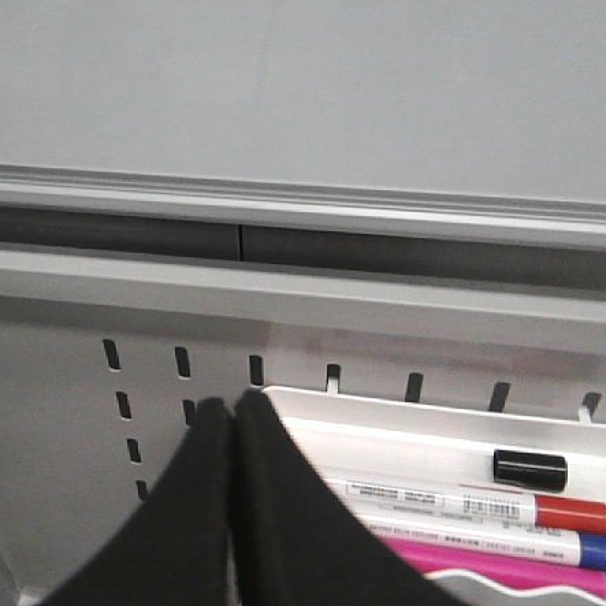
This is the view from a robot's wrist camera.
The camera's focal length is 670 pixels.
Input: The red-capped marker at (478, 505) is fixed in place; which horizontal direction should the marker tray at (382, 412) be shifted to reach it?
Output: right
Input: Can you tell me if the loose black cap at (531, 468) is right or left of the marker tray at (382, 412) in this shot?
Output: right
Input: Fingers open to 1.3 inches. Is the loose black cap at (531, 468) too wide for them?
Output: No
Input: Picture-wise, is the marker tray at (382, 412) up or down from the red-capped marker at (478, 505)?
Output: up
